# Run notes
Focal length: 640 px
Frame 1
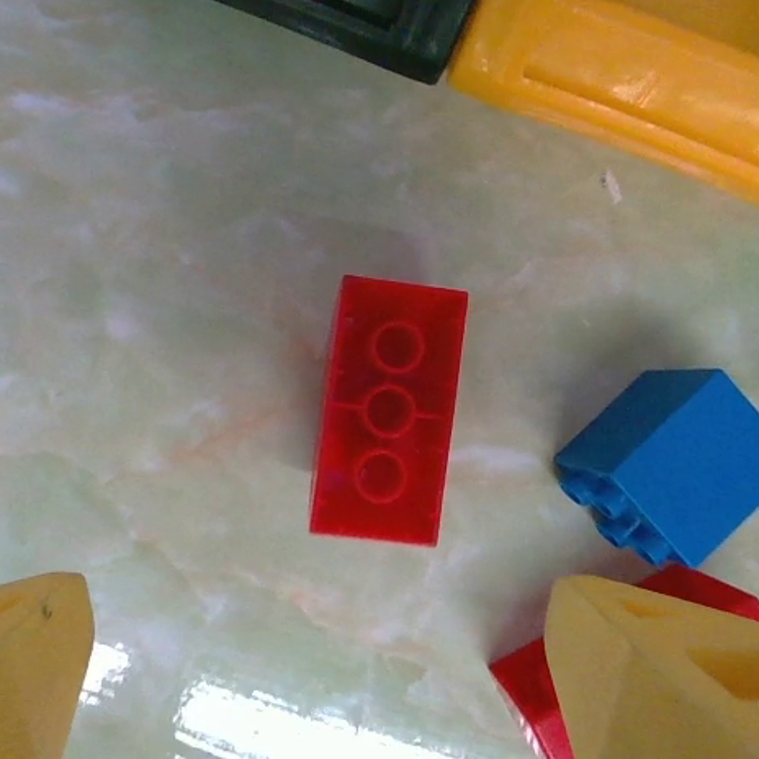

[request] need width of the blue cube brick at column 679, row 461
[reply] 5.0 cm
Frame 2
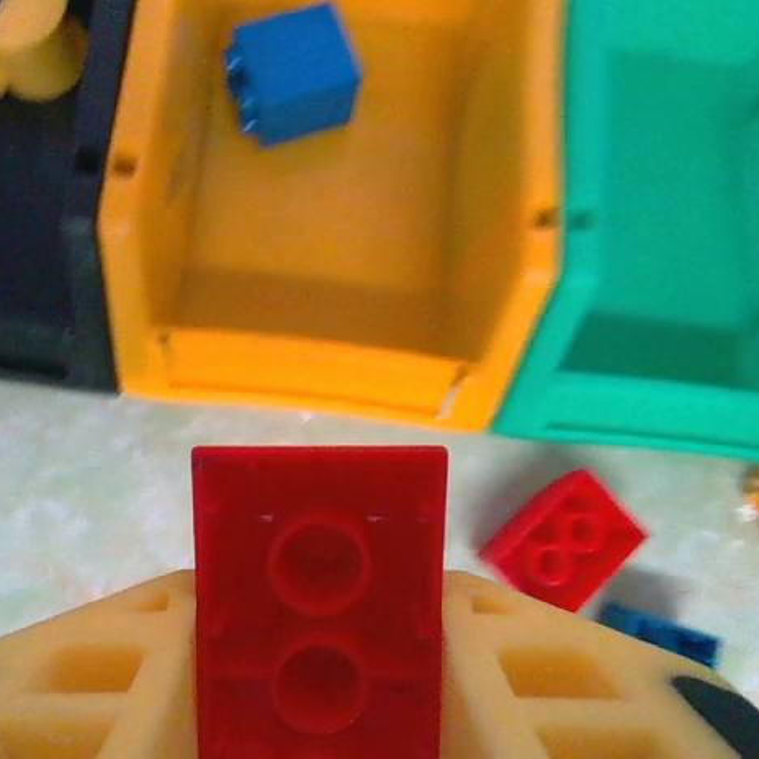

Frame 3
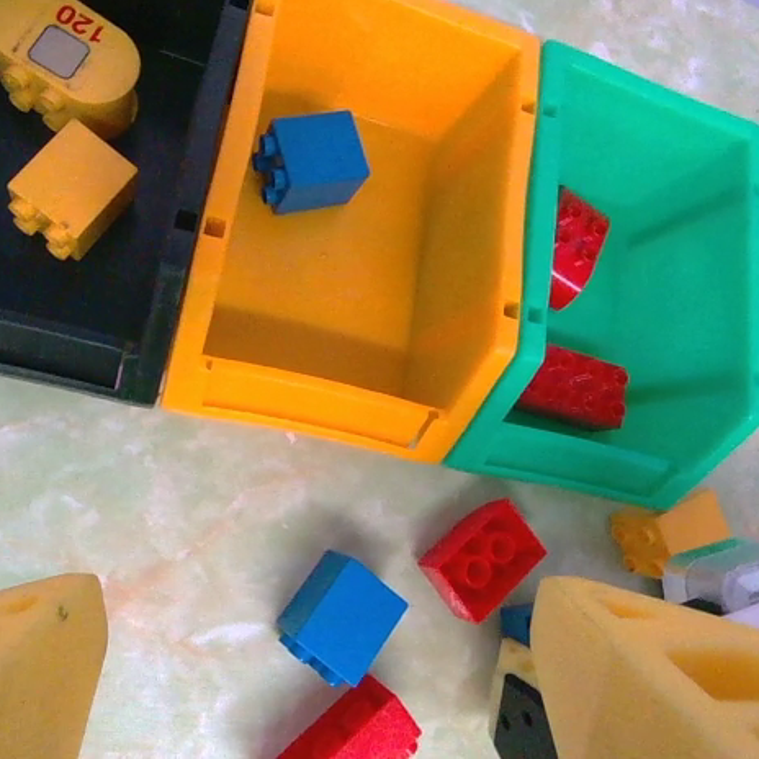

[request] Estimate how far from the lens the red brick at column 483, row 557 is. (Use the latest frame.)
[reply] 28.5 cm
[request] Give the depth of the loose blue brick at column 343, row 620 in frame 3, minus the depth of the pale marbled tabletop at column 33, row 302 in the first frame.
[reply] 7.5 cm
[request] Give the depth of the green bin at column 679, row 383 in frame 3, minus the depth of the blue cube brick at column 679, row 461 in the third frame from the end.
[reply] 14.9 cm
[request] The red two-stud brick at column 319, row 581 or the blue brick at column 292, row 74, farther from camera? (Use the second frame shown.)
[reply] the blue brick
